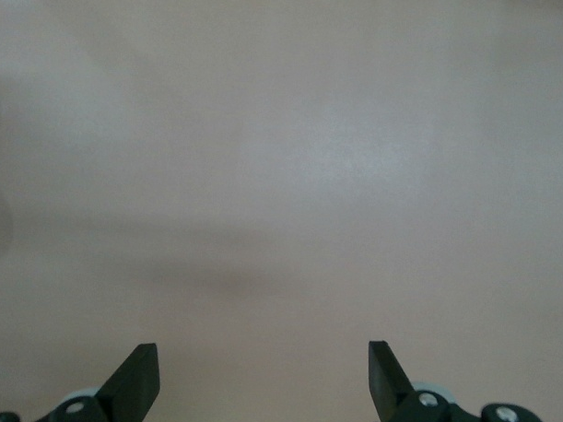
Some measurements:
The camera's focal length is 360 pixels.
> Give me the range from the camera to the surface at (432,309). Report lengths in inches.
Its depth is about 26.1 in.
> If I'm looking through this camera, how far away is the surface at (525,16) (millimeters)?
612 mm, roughly.
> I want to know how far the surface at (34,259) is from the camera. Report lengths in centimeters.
The surface at (34,259) sits about 67.3 cm away.
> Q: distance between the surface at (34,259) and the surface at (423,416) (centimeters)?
Best guess: 76.7 cm.
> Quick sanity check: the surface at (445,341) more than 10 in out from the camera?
Yes
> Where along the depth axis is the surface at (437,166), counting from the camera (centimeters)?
The surface at (437,166) sits about 63.9 cm away.
